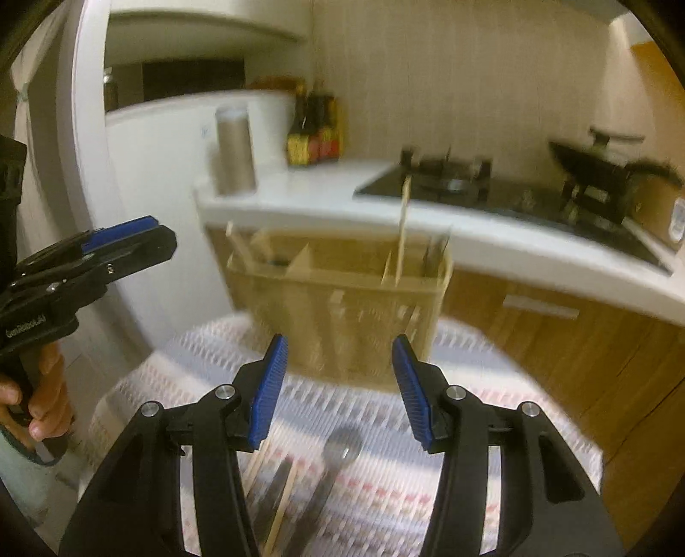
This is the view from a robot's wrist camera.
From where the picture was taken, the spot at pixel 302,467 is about 0.190 m away.
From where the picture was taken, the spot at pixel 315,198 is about 0.457 m away.
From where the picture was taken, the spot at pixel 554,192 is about 0.539 m away.
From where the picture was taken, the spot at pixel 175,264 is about 0.488 m away.
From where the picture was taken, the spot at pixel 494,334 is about 0.381 m away.
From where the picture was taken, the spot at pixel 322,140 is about 0.725 m away.
